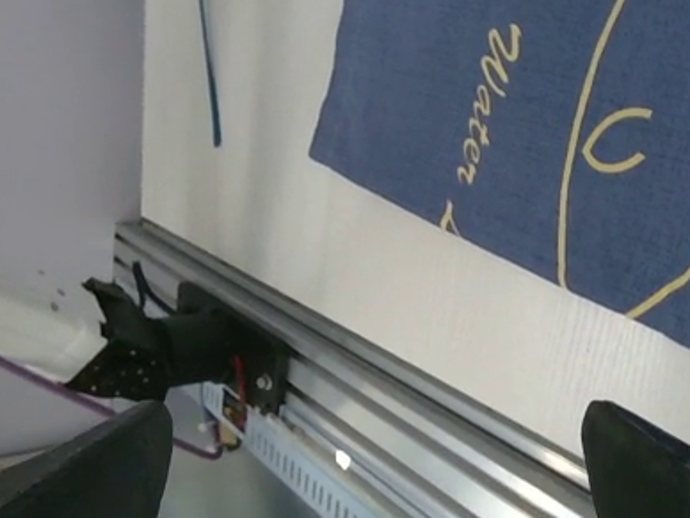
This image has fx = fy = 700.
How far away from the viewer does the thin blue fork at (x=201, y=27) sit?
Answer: About 65.8 cm.
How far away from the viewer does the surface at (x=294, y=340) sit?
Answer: About 55.7 cm.
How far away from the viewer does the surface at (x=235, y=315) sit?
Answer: About 61.9 cm.
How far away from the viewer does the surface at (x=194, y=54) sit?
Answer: About 67.2 cm.
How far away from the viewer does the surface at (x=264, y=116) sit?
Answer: About 57.6 cm.
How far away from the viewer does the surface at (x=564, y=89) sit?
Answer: About 33.7 cm.
